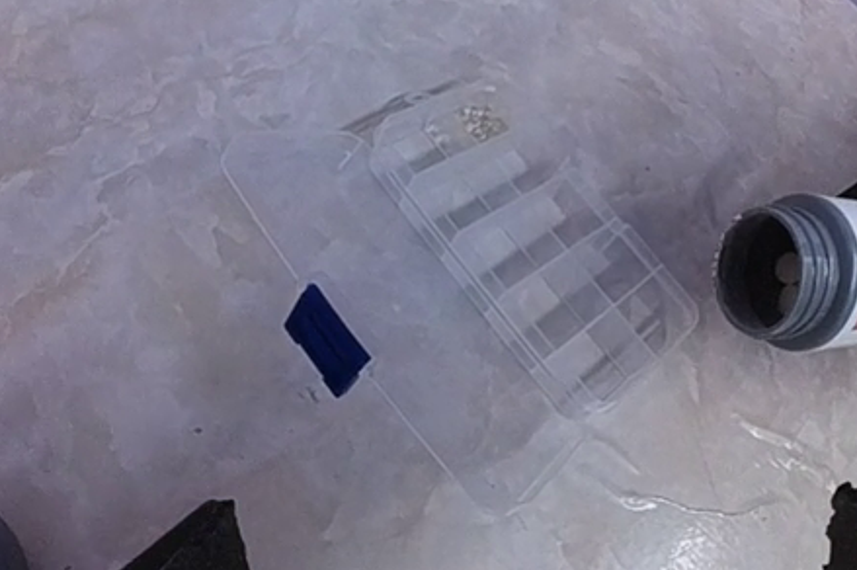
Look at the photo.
1. The bottle located at [820, 272] — how far ahead of the fingertips along the approach axis (inches)? No need to be exact.
4 inches
2. If I wanted my jaws lined up with the bottle located at [820, 272], how far would I slide sideways (inches)? No need to be exact.
right by 3 inches
